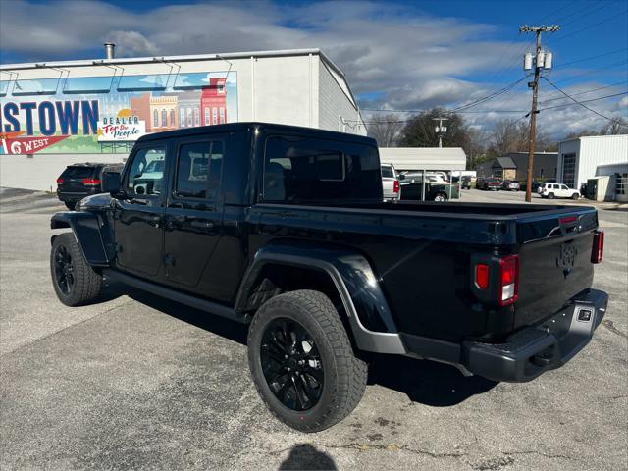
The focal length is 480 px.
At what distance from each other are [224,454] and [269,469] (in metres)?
0.29

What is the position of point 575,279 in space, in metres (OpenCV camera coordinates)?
(1.69, 0.28, 3.12)

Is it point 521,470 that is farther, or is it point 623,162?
point 623,162

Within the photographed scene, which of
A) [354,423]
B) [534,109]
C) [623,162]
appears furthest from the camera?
[623,162]

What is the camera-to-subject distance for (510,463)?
2.64 meters

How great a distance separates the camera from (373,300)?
8.67ft

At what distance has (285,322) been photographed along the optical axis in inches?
118

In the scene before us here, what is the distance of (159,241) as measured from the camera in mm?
4125

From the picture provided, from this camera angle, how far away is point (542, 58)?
29828 mm

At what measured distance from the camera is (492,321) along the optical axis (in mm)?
2332

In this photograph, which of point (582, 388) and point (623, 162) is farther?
point (623, 162)

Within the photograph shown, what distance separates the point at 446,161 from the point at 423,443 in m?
25.7

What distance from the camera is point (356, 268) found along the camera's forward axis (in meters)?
2.70

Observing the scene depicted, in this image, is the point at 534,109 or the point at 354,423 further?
the point at 534,109

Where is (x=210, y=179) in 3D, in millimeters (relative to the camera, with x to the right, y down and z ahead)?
(-779, -425, 3629)

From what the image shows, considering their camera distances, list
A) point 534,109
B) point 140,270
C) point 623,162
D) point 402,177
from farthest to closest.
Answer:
1. point 623,162
2. point 534,109
3. point 402,177
4. point 140,270

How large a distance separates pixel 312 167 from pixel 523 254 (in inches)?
77.9

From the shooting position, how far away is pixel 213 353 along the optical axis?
4098 mm

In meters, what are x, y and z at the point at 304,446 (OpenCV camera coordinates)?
(-0.05, 1.22, 2.79)

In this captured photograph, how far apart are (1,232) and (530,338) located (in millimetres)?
12882

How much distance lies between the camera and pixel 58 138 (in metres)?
26.1

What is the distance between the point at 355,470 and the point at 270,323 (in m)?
0.99

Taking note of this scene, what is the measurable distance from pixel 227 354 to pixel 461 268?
2.42 metres
